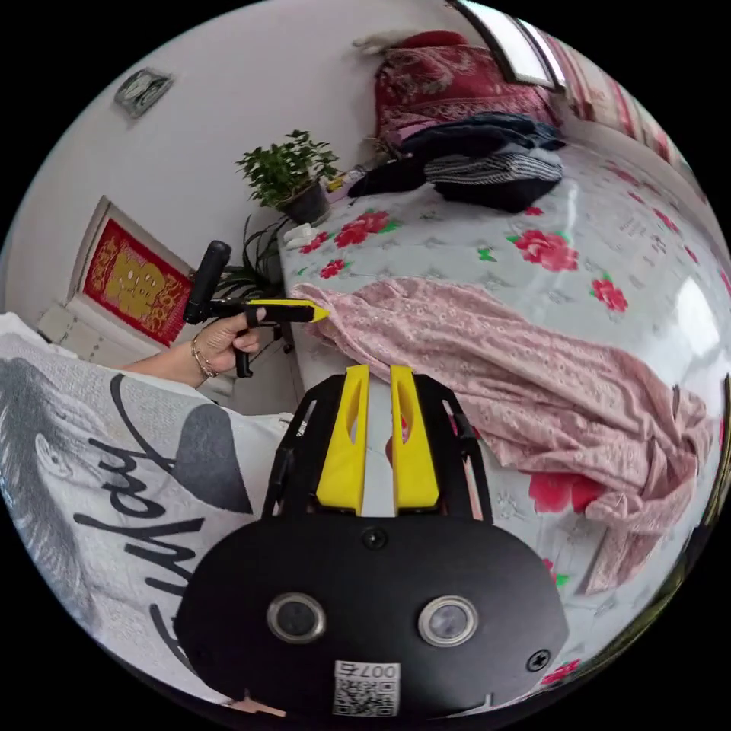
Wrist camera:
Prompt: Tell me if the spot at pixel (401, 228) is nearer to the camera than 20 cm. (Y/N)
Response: N.

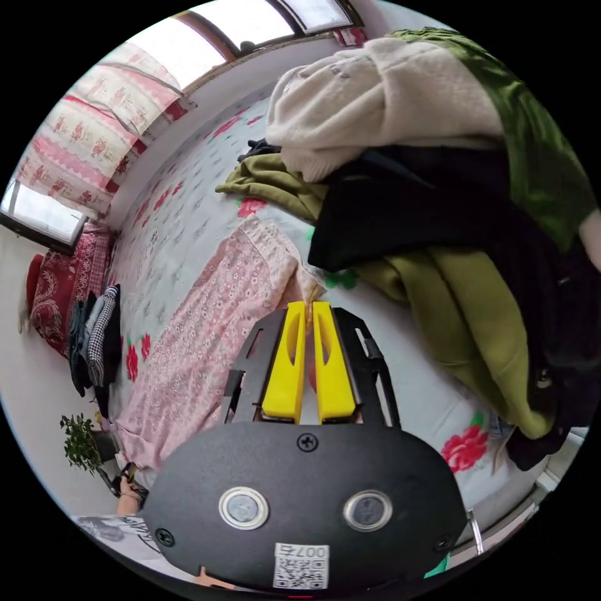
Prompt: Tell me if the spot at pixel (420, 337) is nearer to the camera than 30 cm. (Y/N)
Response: Y.

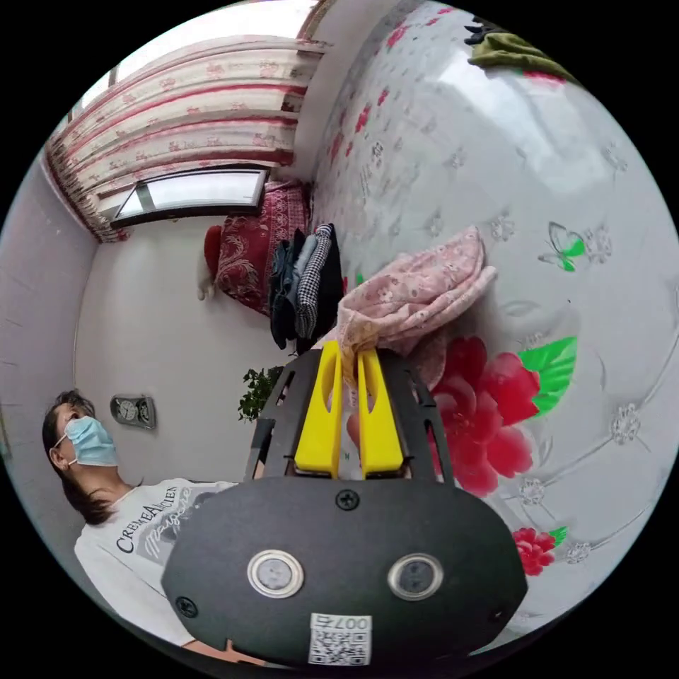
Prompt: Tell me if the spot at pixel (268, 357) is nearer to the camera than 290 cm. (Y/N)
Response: Y.

